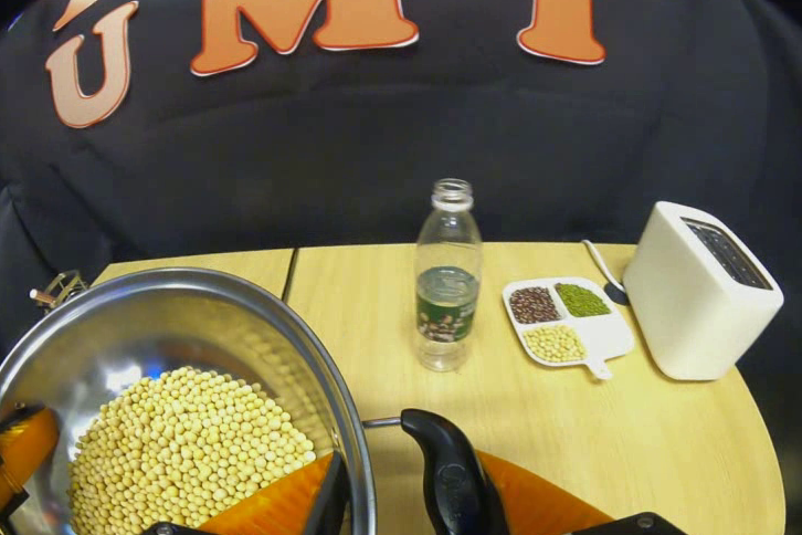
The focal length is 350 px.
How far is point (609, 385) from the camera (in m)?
0.299
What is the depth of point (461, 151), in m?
0.475
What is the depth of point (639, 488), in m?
0.208
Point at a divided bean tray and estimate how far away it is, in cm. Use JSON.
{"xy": [603, 331], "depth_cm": 34.4}
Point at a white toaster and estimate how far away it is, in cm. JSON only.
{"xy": [702, 290], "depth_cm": 23.6}
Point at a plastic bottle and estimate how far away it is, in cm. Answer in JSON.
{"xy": [446, 245], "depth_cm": 24.1}
